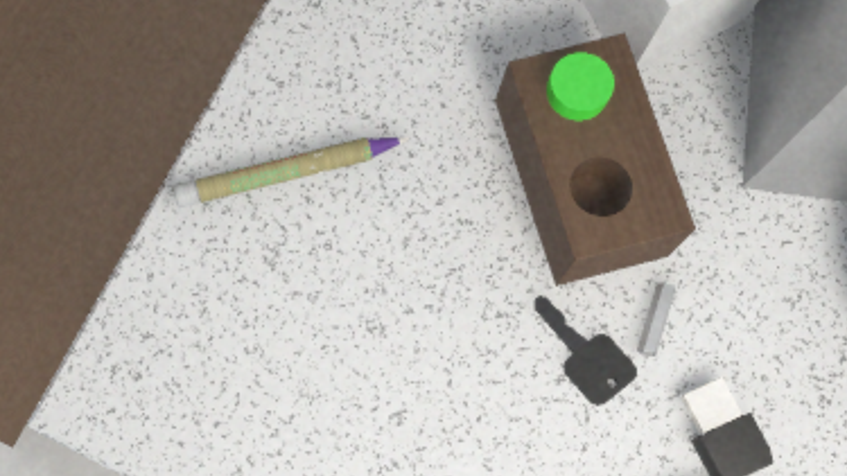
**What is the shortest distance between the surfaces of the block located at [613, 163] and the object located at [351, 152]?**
43 millimetres.

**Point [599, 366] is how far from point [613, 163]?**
84 millimetres.

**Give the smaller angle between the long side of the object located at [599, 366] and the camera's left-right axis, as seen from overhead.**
50 deg.

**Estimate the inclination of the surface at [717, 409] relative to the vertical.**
89 deg.

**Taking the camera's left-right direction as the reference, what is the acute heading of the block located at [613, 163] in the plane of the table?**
73 deg.

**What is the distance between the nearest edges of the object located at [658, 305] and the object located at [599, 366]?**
5 millimetres.

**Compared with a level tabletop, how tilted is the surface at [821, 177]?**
90 deg.

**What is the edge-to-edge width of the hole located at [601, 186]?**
26 millimetres.

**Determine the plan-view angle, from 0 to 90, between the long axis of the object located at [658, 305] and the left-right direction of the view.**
72 deg.

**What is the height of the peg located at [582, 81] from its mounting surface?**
9 millimetres.

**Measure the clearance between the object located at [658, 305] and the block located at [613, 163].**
11 millimetres.

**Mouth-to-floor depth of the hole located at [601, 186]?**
20 millimetres.

